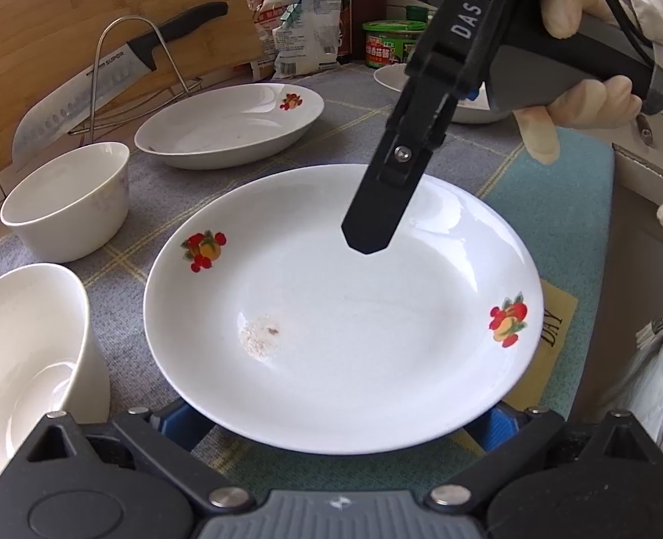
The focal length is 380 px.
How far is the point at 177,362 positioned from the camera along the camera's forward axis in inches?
5.06

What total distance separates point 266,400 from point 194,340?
1.60 inches

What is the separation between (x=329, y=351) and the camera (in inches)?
6.25

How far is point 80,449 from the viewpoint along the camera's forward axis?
66 mm

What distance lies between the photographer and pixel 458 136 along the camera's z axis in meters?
0.350

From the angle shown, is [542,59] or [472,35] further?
[542,59]

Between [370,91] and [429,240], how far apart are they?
33.0 centimetres

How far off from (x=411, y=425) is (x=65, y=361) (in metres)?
0.168

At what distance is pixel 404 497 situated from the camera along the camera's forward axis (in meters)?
0.058

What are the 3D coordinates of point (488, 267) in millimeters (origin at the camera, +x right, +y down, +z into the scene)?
(75, -2, 170)

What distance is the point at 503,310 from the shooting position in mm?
151

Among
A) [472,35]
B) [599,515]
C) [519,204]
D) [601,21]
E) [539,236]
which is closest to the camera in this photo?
[599,515]

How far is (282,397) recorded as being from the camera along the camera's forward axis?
13.9 cm

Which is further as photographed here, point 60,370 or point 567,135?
point 567,135

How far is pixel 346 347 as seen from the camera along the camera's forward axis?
16.0 cm

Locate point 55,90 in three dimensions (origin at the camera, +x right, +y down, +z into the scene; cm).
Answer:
(-27.8, -18.7, 27.4)

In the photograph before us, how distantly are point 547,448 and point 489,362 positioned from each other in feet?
0.201
